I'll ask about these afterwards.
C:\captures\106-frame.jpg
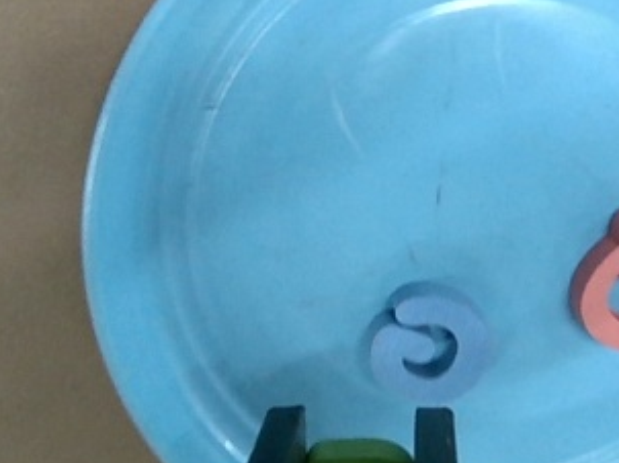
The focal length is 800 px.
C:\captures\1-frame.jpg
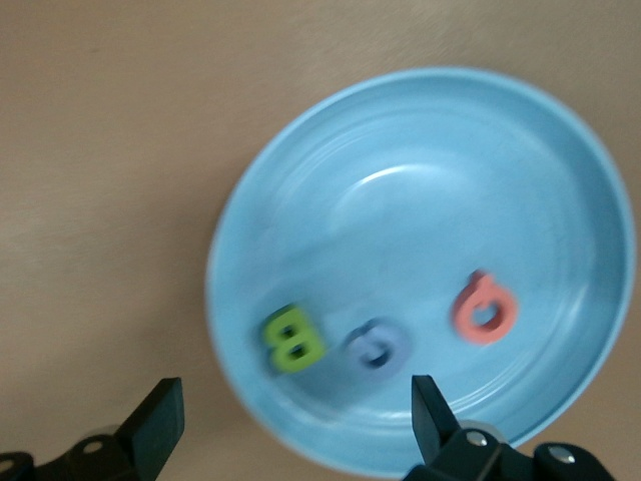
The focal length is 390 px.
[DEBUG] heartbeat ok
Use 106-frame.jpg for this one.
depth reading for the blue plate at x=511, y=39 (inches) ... 7.3
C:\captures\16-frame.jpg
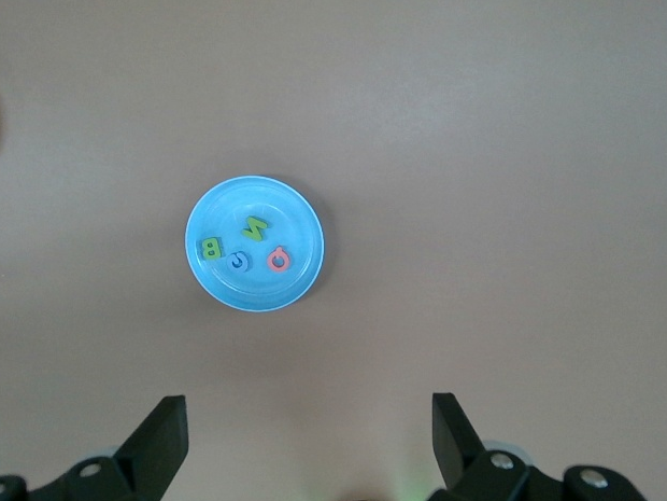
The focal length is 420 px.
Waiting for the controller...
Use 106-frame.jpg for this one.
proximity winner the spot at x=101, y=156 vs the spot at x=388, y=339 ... spot at x=101, y=156
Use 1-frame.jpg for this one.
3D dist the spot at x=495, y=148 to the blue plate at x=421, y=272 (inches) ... 2.7
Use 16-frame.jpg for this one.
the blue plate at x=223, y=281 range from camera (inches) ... 24.6
